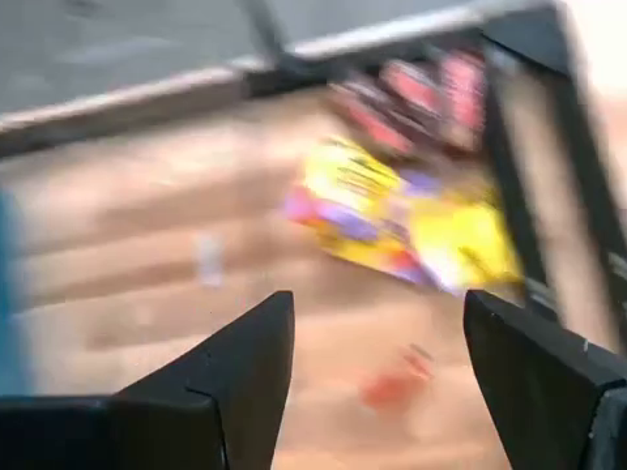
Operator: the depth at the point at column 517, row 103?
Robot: Depth: 0.311 meters.
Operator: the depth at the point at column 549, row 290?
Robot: Depth: 0.272 meters.
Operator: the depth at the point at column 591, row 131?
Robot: Depth: 0.286 meters.
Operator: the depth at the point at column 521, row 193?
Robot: Depth: 0.288 meters.
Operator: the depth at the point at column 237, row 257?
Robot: Depth: 0.340 meters.
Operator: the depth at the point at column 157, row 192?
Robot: Depth: 0.367 meters.
